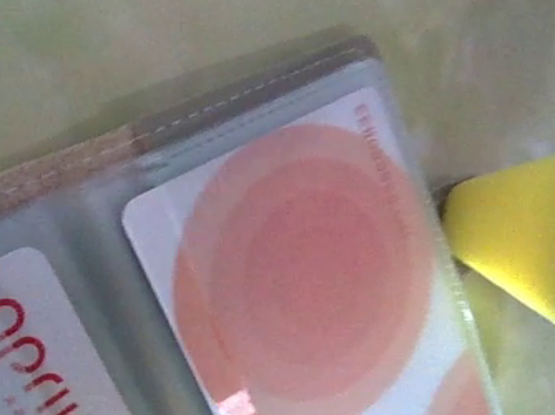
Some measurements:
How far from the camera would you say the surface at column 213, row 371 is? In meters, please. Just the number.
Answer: 0.103
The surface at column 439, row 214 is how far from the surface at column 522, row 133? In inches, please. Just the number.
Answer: 1.6
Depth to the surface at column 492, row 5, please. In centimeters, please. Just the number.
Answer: 17.0
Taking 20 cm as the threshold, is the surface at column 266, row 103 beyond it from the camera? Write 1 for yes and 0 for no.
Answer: 0
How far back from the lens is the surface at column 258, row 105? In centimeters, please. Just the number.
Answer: 11.3
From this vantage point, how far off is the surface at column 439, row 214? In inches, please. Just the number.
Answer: 6.0
